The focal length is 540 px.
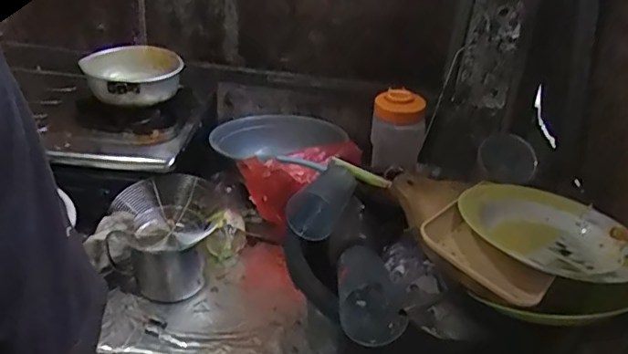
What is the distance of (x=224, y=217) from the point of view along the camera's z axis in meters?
1.02

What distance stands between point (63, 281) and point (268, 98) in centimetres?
117.0

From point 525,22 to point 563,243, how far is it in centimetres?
88.3

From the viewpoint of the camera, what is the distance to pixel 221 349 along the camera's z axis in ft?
2.73

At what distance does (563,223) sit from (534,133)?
1.935 feet

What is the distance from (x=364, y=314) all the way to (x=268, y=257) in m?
0.46

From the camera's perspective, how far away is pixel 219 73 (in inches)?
58.90

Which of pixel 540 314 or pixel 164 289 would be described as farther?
pixel 164 289

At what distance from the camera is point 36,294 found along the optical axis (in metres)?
0.29

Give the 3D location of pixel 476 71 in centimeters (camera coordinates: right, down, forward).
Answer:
(43.0, -27.8, 141.3)

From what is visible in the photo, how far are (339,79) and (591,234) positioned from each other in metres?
0.90

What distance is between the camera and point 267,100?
4.760 feet

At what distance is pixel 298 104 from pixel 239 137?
19.0 cm

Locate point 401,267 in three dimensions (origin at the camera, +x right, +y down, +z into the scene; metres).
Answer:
(0.107, 0.112, 0.660)

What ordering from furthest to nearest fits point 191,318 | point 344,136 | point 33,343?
1. point 344,136
2. point 191,318
3. point 33,343

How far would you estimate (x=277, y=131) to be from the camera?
1365 millimetres

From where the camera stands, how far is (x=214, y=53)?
1488 mm

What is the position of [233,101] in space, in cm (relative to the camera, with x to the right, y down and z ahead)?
(-21.7, -20.2, 144.0)

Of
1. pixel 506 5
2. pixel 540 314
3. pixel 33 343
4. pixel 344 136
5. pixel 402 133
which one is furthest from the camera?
pixel 506 5

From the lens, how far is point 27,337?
281mm

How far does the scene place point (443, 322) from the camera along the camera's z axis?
0.69 m

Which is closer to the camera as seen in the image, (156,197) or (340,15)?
(156,197)

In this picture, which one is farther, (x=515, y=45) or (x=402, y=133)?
(x=515, y=45)
